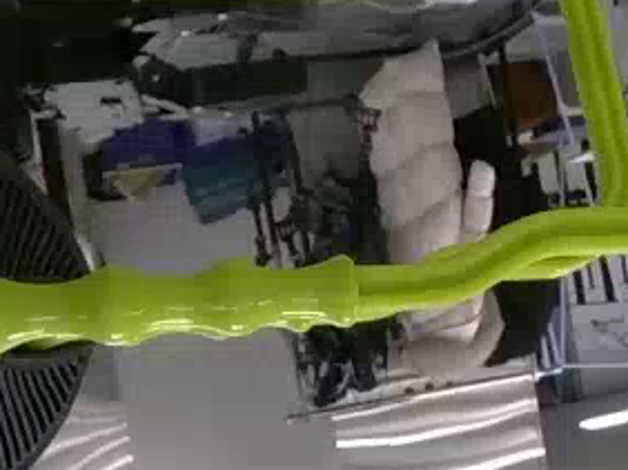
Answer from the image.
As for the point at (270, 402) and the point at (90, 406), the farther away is the point at (270, 402).
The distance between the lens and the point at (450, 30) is 3.82 m.
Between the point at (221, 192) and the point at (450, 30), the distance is 1.42 m.
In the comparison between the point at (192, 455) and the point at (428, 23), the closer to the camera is the point at (428, 23).
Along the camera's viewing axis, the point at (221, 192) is 4.50 m out.
